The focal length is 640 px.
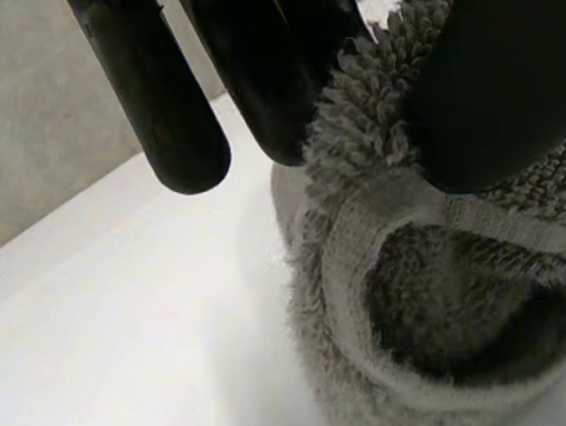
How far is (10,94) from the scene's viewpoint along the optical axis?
60.5cm

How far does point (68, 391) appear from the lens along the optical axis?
0.33 meters

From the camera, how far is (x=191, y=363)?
290 mm

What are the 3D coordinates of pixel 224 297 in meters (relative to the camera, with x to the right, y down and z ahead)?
(-0.027, 0.041, 0.321)

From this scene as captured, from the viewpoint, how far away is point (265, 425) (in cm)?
23.2

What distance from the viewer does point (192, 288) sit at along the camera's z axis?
0.35 m

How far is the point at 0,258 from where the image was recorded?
2.000ft

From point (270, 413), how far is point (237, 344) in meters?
0.05

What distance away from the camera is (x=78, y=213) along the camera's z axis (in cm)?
58.8

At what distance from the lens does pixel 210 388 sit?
26.8 cm

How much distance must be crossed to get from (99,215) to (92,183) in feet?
0.36

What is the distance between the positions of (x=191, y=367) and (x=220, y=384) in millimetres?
26

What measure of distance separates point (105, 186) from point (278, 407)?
1.390ft

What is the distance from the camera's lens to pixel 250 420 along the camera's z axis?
23.9cm

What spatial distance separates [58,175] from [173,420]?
42.9 cm

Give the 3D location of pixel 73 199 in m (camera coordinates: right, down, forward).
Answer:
(-0.200, -0.014, 0.644)

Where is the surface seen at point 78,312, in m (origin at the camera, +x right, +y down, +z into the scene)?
(-0.121, 0.059, 0.405)

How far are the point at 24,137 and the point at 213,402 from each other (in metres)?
0.44
